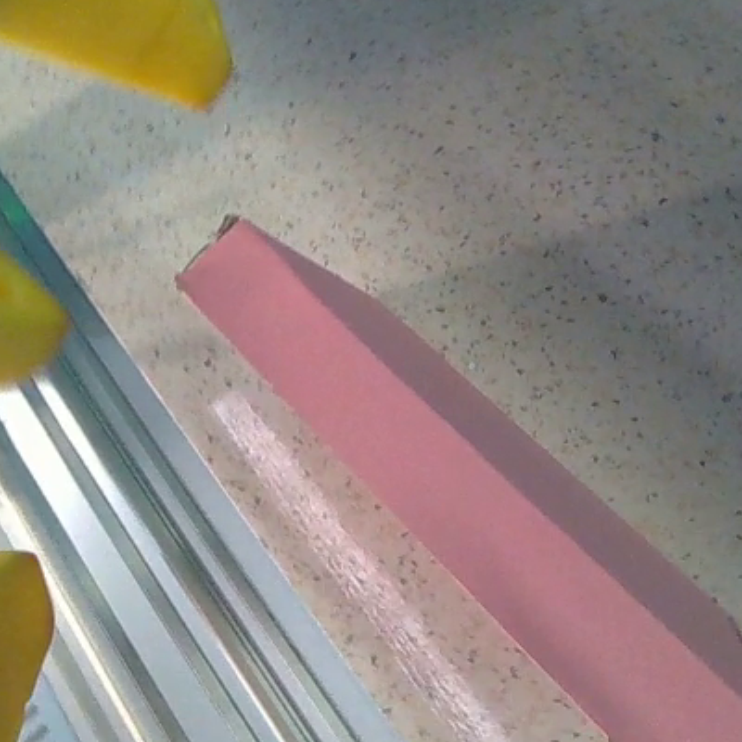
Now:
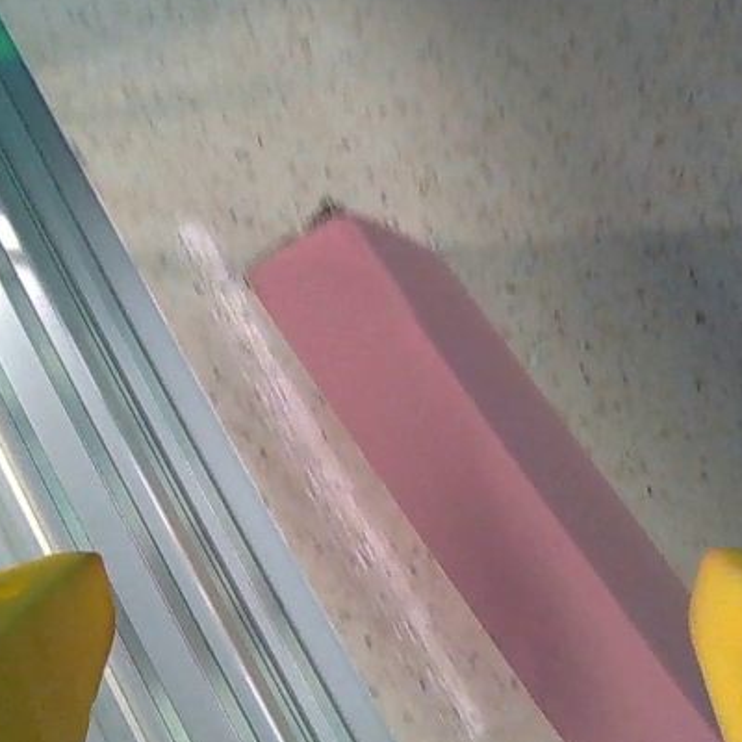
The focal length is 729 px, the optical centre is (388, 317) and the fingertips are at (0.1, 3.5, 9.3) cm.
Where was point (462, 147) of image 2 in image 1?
[381, 205]
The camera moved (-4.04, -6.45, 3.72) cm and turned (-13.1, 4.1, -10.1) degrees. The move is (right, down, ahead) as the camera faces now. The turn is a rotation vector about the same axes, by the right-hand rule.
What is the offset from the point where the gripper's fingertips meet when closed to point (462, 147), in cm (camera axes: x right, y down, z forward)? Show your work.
In image 1: (381, 205)
Lens distortion: small
Without the rotation = (381, 205) rotated by (13.1, -4.1, 10.1) degrees = (363, 21)
Parallax in y = 21 − 147 = -126 px
Pixels from centre = 21 − 317 = -296 px
Depth = (focal length × move down − pixels from centre × move ahead) / parallax = (729 × (-6.45) − (-296) × 3.72) / (-126) = (-4702.05 − (-1101.12)) / (-126) = -3600.93 / (-126) = 28.6 cm
Right of the camera = (x − centre x) × depth / focal length = (462 − 388) × 28.6 / 729 = 2.9 cm
Down from the camera = (y − centre y) × depth / focal length = (147 − 317) × 28.6 / 729 = -6.7 cm
Offset = (right, down, depth) − fingertips = (2.9, -6.7, 28.6) − (0.1, 3.5, 9.3) = (2.8, -10.2, 19.3) cm
If I closed now, would that point be between the fingertips? no
